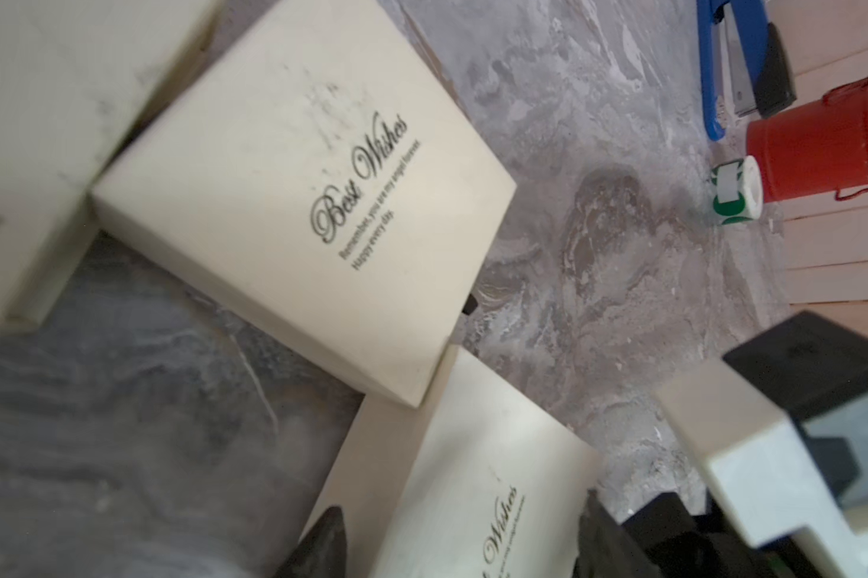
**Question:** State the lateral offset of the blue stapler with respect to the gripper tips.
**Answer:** To be in line with the blue stapler, the fingertips should slide 246mm to the right.

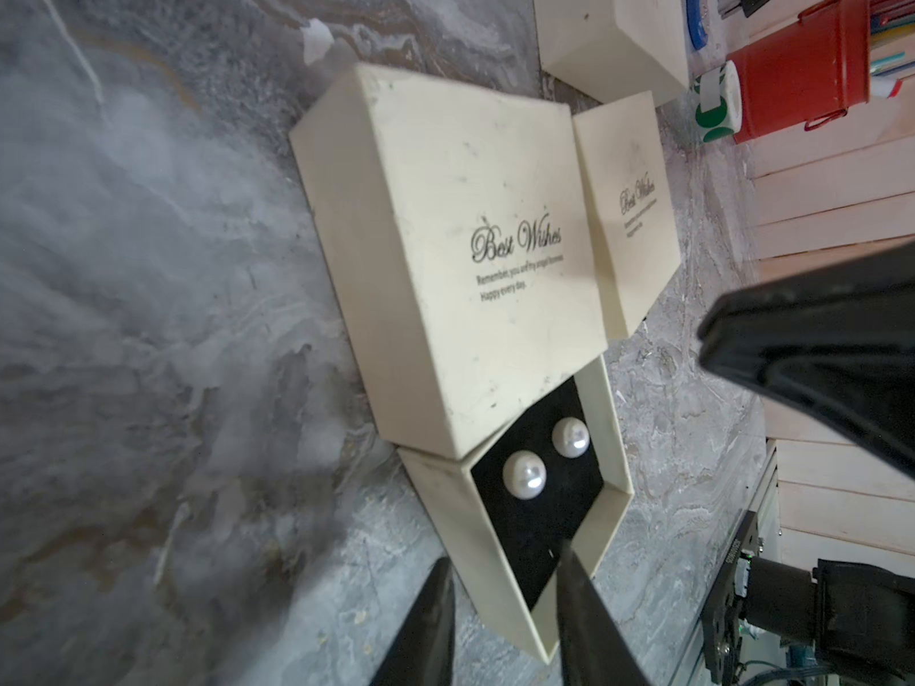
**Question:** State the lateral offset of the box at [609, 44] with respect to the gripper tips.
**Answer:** To be in line with the box at [609, 44], the fingertips should slide 43mm to the right.

